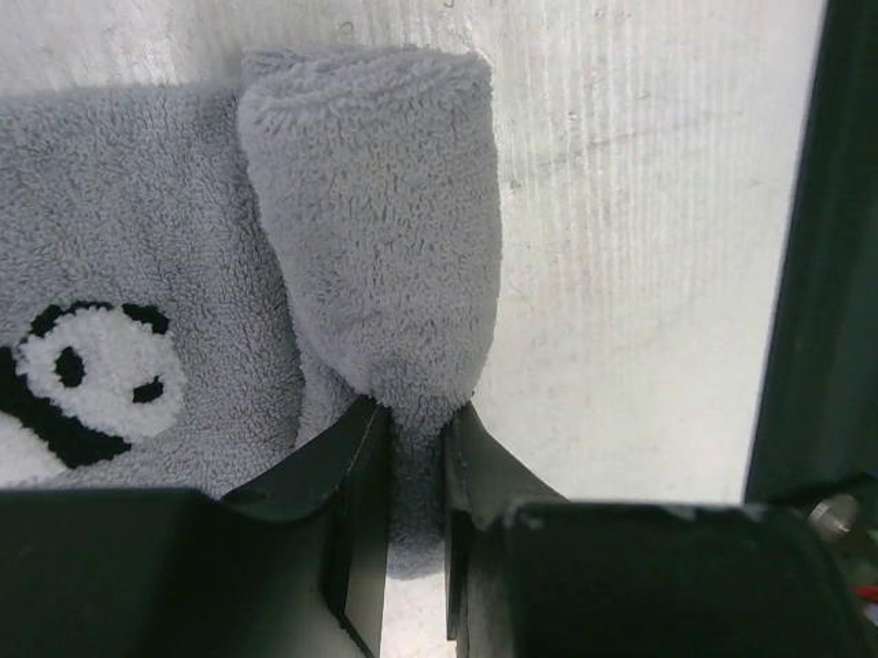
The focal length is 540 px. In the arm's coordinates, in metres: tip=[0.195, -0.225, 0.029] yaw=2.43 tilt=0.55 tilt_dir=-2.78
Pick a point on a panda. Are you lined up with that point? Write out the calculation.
Panda: pixel (92, 383)
Going straight down, the gripper lands at: (418, 397)
Gap right in the picture ≈ -0.083 m
Gap up in the picture ≈ 0.010 m
Picture right, in the arm's axes = (cos(yaw), sin(yaw)) = (cos(2.43), sin(2.43)) = (-0.757, 0.653)
Picture up, in the arm's axes = (-sin(yaw), cos(yaw)) = (-0.653, -0.757)
Move = gap right · picture right + gap up · picture up = -0.083 · (-0.757, 0.653) + 0.010 · (-0.653, -0.757) = (0.056, -0.062) m
New position = tip + move = (0.195, -0.225) + (0.056, -0.062) = (0.251, -0.287) m
Length of the move = √(0.056² + (-0.062)²) = 0.084 m
Lined up (within 0.02 m)? 0.084 ≥ 0.02, so no
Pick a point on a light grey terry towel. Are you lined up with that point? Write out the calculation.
Light grey terry towel: pixel (371, 150)
Going straight down, the gripper lands at: (418, 397)
Gap right in the picture ≈ -0.011 m
Gap up in the picture ≈ 0.067 m
Picture right, in the arm's axes = (cos(yaw), sin(yaw)) = (cos(2.43), sin(2.43)) = (-0.757, 0.653)
Picture up, in the arm's axes = (-sin(yaw), cos(yaw)) = (-0.653, -0.757)
Move = gap right · picture right + gap up · picture up = -0.011 · (-0.757, 0.653) + 0.067 · (-0.653, -0.757) = (-0.035, -0.058) m
New position = tip + move = (0.195, -0.225) + (-0.035, -0.058) = (0.160, -0.283) m
Length of the move = √((-0.035)² + (-0.058)²) = 0.068 m
Lined up (within 0.02 m)? 0.068 ≥ 0.02, so no
